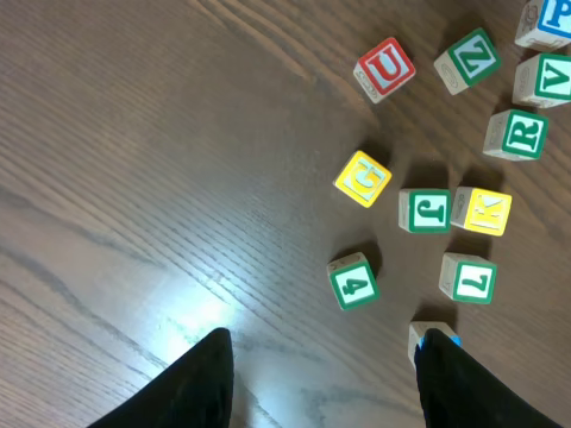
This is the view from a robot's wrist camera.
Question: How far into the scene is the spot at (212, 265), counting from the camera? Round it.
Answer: 31 centimetres

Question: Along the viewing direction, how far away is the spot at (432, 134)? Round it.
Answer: 29 centimetres

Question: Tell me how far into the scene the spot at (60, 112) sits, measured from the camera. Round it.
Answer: 30 centimetres

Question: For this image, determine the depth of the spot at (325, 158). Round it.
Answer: 29 centimetres

